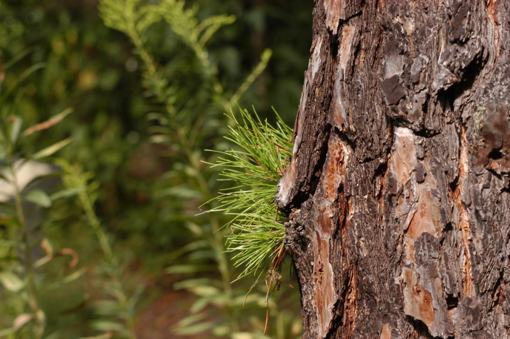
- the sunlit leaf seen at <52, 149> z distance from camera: 99.3 cm
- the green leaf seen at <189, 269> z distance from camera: 106.6 cm
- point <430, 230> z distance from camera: 63.8 cm
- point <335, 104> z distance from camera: 66.0 cm
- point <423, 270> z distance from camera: 64.2 cm
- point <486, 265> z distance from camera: 63.0 cm
